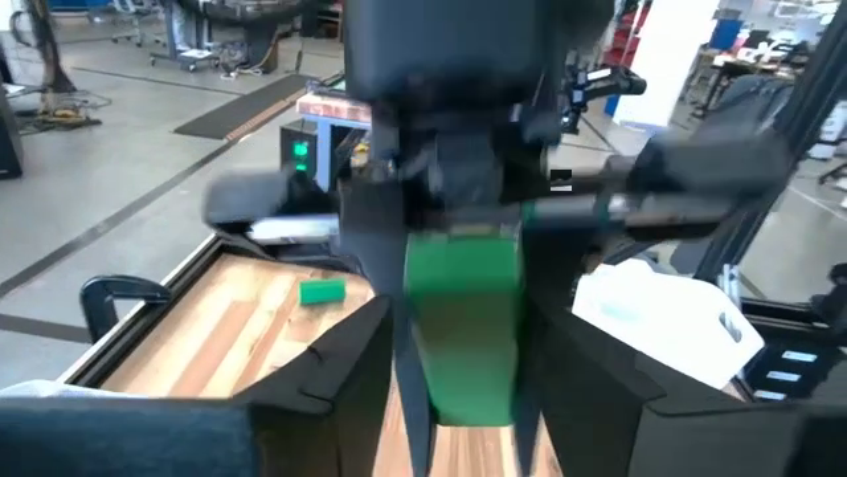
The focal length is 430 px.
(1) So how far away from us is the green block at <463, 269> in this picture? A rough figure will do.
Solution: 10 cm
